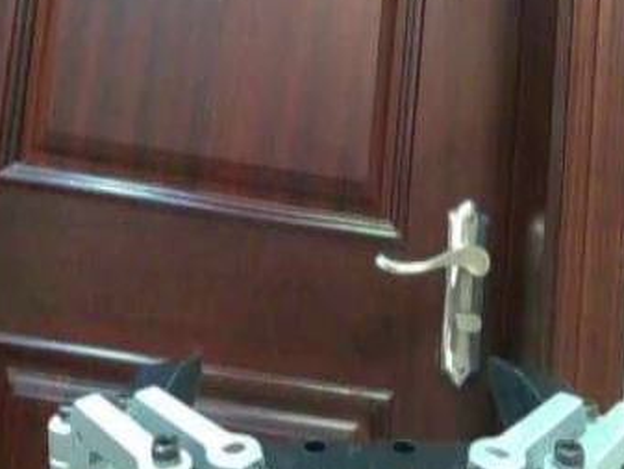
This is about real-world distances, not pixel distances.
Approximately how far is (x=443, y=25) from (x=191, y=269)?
0.344m

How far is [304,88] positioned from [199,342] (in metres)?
0.236

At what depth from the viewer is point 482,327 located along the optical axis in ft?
2.132

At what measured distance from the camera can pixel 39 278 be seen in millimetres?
652

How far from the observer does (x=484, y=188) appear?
2.164 ft

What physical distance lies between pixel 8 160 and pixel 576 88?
59.1 centimetres

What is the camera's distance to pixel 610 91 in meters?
0.550

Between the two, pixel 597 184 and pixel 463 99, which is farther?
pixel 463 99

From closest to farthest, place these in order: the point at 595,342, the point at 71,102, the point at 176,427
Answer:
the point at 176,427, the point at 595,342, the point at 71,102

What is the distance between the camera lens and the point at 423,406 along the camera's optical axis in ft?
2.158

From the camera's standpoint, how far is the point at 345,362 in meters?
0.656

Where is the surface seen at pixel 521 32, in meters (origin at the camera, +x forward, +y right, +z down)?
(0.658, 0.236, -0.170)

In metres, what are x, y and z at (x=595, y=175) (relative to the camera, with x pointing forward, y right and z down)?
(0.550, 0.264, -0.041)

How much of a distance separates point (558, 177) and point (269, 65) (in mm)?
312

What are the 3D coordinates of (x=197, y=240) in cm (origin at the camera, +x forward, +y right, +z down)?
(65.5, -12.3, 0.4)

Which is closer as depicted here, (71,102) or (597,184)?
(597,184)

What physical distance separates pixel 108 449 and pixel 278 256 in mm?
506

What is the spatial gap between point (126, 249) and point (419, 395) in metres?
0.337

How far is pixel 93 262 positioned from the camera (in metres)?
0.653

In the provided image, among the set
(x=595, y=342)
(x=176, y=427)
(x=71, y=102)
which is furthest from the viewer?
(x=71, y=102)

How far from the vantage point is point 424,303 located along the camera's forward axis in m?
0.657

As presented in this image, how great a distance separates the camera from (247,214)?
656 millimetres
